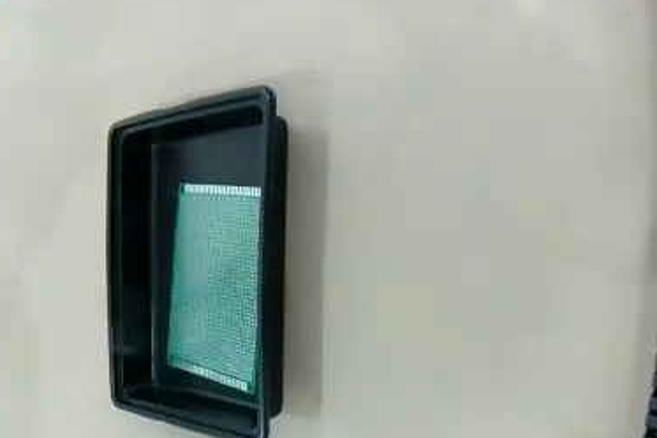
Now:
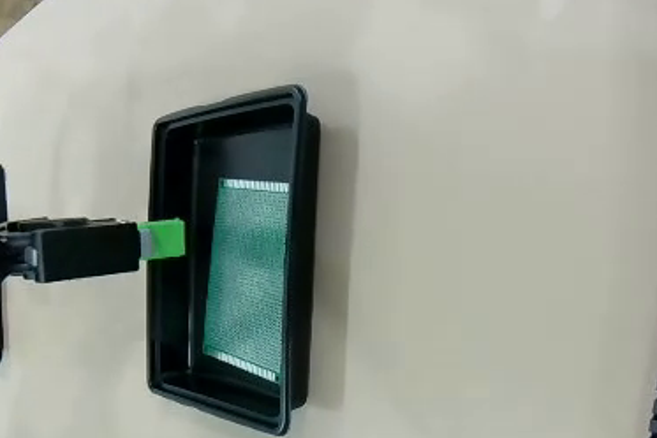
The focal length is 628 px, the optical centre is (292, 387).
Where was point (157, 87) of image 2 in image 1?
[109, 91]
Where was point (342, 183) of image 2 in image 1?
[313, 186]
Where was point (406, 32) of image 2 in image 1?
[376, 31]
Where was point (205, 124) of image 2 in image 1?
[164, 127]
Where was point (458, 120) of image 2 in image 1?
[435, 120]
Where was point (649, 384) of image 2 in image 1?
[640, 380]
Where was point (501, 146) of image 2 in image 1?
[480, 146]
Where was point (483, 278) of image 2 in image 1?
[465, 279]
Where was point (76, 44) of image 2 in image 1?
[21, 49]
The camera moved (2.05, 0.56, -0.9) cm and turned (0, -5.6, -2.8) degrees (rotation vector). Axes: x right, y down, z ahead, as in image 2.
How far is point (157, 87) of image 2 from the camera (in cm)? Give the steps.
Same point in image 1: (109, 91)
Lens distortion: too large to triangulate
Depth by eye ≈ 44.4 cm
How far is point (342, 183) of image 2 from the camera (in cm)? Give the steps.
Same point in image 1: (313, 186)
Lens distortion: too large to triangulate
Depth by eye ≈ 33.2 cm
